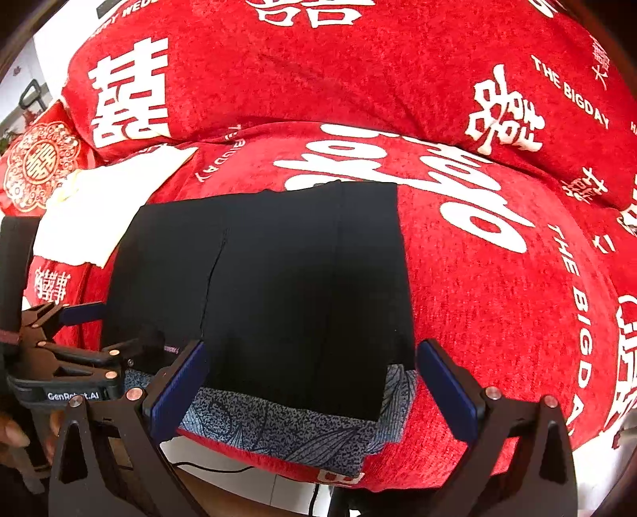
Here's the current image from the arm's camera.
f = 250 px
more remote of pixel (330, 215) and pixel (206, 138): pixel (206, 138)
pixel (264, 237) camera depth (inches): 6.8
Distance (pixel (220, 286), pixel (206, 138)) (inches): 19.8
pixel (112, 263)/pixel (220, 286) farther from lens: pixel (112, 263)
